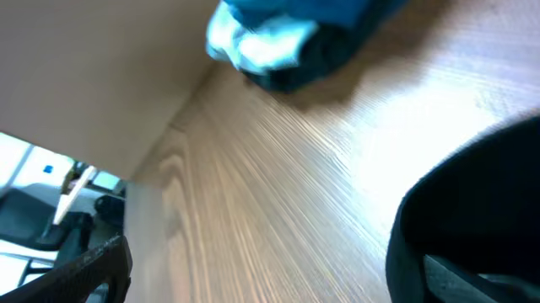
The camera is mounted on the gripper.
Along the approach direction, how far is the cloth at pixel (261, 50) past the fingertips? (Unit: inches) About 10.1 in.
